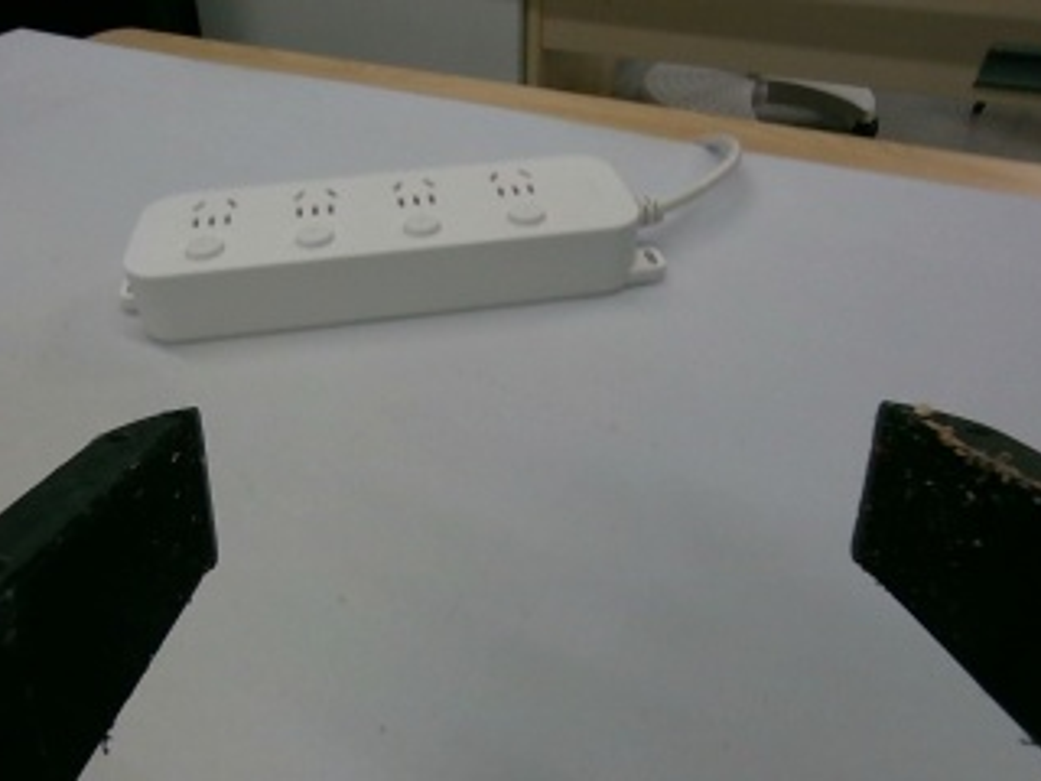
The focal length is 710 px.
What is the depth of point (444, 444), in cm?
23.8
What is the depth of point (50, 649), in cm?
6.3
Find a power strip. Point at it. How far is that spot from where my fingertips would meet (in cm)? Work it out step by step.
Where the fingertips would meet: pixel (525, 445), depth ≈ 11.2 cm
Power strip: pixel (418, 242), depth ≈ 27.3 cm
Forward = object depth - fingertip depth = 27.3 - 11.2 = 16.1 cm
Right of the fingertips ≈ -2.9 cm
Down from the fingertips ≈ -6.6 cm
Total distance = sqrt(forward^2 + right^2 + down^2) = sqrt(16.1^2 + (-2.9)^2 + (-6.6)^2) = 17.6 cm
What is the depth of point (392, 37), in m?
1.475
